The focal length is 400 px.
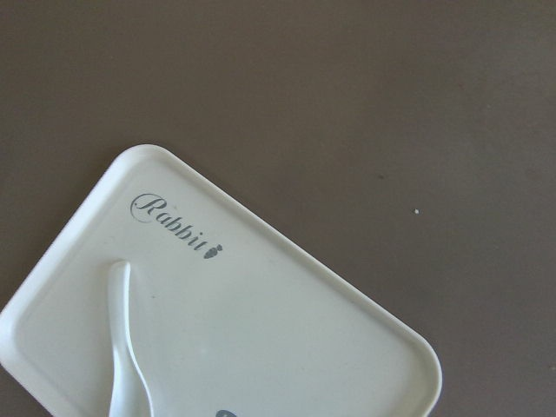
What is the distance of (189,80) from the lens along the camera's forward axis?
352 millimetres

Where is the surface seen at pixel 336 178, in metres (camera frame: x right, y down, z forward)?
(0.046, -0.023, 0.324)

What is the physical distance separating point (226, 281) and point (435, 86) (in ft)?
0.757

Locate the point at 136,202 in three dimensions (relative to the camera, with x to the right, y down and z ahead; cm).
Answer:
(-12.0, -0.4, 33.9)

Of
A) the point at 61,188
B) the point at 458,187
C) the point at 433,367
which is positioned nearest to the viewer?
the point at 433,367

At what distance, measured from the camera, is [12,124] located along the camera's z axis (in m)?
0.367

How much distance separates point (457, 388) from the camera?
291 mm

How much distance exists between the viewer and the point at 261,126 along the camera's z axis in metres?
0.338

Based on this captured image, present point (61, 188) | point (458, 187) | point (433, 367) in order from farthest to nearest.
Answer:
point (61, 188) > point (458, 187) > point (433, 367)

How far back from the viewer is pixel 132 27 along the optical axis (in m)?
0.366

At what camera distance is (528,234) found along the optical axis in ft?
0.984

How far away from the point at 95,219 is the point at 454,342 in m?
0.302

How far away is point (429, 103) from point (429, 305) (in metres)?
0.159

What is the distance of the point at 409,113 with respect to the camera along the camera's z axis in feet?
1.064

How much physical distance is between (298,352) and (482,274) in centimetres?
15.0

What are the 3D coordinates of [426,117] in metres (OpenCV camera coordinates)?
(0.118, -0.072, 0.322)

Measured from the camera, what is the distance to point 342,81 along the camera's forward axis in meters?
0.335

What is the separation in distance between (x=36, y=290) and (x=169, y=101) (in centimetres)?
19.5

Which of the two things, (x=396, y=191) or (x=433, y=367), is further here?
(x=396, y=191)

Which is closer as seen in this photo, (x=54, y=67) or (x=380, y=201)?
(x=380, y=201)

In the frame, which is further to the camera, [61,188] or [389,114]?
[61,188]

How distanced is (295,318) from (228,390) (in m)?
0.076

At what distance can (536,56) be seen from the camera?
318 mm
